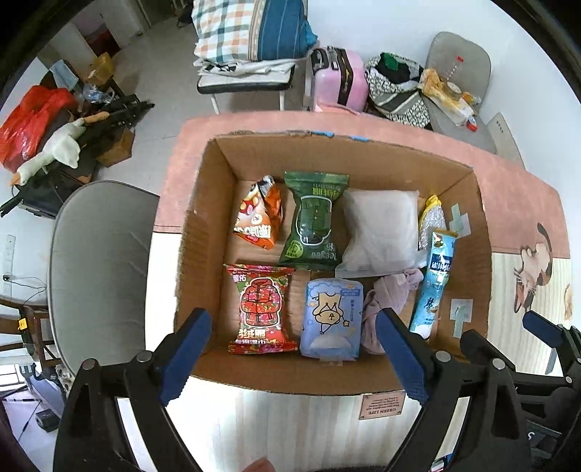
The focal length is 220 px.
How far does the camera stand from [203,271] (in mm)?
228

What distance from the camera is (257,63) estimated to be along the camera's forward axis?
667mm

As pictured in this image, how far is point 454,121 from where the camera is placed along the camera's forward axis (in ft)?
2.145

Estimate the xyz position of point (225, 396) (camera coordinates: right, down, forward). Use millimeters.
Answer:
(-96, 216, 258)

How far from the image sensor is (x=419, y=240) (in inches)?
10.24

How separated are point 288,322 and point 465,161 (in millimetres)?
447

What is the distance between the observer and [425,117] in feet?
2.337

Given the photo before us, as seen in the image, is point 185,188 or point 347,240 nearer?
point 347,240

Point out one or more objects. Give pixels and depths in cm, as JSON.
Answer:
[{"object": "orange snack bag", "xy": [258, 214], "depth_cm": 24.5}, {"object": "crumpled mauve cloth", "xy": [385, 301], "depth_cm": 23.5}, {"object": "green pack", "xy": [314, 222], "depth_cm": 25.4}, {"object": "white pillow", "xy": [381, 229], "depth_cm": 23.7}, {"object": "pink suitcase", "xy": [338, 80], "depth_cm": 66.2}, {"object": "red pack", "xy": [261, 309], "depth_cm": 23.9}]

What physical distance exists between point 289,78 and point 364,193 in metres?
0.771

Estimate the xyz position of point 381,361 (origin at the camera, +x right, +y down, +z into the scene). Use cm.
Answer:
(10.5, 13.6, 22.3)

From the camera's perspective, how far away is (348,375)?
0.191 meters

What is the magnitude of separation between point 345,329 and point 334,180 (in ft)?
0.597

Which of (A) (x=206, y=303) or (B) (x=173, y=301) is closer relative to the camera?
(A) (x=206, y=303)

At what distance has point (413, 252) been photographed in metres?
0.235

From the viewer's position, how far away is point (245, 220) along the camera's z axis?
10.06 inches

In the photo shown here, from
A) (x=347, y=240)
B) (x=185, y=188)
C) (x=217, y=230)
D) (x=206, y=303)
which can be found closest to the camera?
(x=206, y=303)

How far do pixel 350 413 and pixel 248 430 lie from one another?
15.4cm
